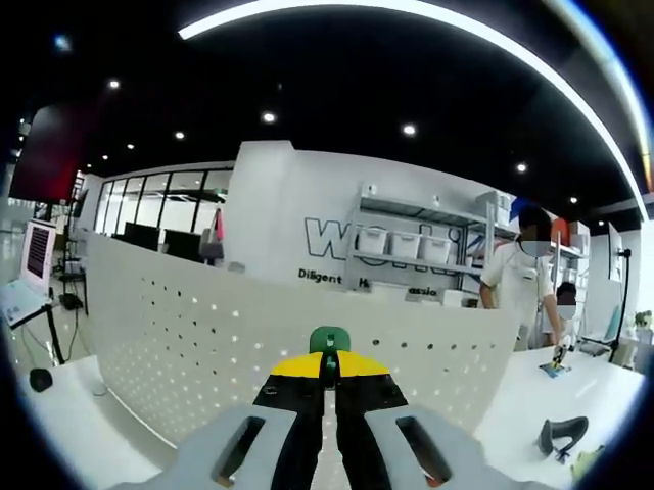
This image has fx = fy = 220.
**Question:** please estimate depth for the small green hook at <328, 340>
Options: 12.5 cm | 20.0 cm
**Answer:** 12.5 cm

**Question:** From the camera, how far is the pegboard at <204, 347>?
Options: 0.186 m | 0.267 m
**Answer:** 0.186 m

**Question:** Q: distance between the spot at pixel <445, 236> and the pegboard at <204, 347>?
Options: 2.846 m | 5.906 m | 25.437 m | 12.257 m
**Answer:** 2.846 m

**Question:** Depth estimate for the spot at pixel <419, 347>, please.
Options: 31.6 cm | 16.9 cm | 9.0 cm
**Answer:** 16.9 cm

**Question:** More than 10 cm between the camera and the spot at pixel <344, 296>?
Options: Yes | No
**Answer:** Yes

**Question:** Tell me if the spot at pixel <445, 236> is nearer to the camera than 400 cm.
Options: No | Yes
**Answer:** Yes

